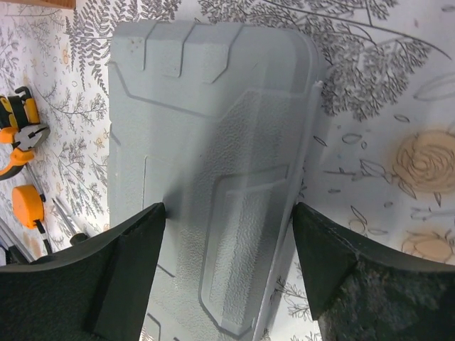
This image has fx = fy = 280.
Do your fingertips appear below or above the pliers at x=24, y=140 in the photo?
below
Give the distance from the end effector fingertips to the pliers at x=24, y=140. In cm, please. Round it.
around 32 cm
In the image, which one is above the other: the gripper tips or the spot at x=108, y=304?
the gripper tips
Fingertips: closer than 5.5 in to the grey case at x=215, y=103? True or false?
true
